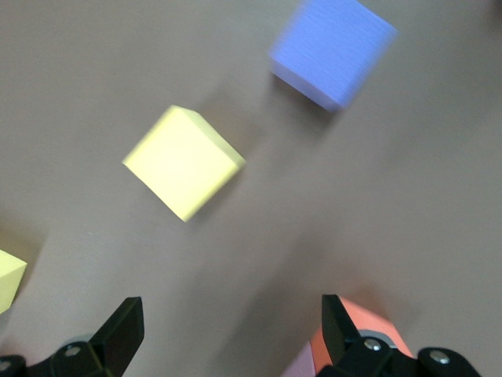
The purple cube at pixel (333, 49) sideways from the fingers: how far? Round it. Say it as you would aloud.
right six centimetres

For alignment with the purple cube at pixel (333, 49), how much vertical motion in the tool frame does the gripper need? Round it. Say it as you would aloud.
up fifteen centimetres

How far does the arm still need to advance before the fingertips are even with the purple cube at pixel (333, 49)? Round it. Say it as you would aloud.
five centimetres

